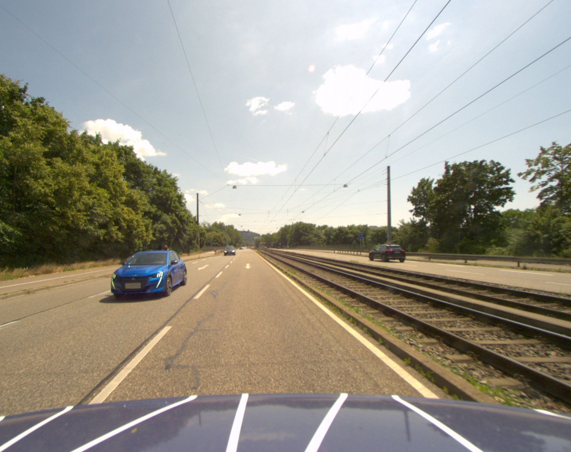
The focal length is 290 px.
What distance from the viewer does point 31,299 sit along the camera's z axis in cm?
917

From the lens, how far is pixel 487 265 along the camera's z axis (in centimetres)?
2354

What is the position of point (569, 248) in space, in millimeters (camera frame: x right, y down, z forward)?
(19044, 1706, 22962)

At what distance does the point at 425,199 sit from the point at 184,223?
105 feet

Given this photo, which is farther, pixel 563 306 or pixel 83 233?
pixel 83 233

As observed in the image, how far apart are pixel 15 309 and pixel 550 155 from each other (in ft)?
128

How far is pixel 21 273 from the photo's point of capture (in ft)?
42.8

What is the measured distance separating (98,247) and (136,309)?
56.5 feet

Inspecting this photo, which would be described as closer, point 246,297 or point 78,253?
point 246,297

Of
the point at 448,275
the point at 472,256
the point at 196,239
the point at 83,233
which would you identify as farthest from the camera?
the point at 196,239

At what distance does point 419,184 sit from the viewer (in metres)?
43.7

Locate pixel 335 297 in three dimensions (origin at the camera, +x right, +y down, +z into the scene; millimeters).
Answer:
(1442, 2213, 9176)

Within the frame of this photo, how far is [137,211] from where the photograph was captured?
89.2 feet

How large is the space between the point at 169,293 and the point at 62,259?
46.0ft

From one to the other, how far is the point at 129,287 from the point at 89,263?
15.5m

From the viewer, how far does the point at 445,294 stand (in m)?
9.63

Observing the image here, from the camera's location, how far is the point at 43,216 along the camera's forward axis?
1479 centimetres

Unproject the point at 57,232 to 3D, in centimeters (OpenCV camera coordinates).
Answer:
(-1338, 32, 1534)

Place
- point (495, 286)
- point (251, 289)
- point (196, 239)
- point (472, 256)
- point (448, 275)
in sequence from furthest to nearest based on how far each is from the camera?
point (196, 239)
point (472, 256)
point (448, 275)
point (495, 286)
point (251, 289)

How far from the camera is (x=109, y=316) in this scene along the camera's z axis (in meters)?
6.63

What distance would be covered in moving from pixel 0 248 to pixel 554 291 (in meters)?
23.4

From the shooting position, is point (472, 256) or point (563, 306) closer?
point (563, 306)

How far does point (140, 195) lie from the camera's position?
29.1 m
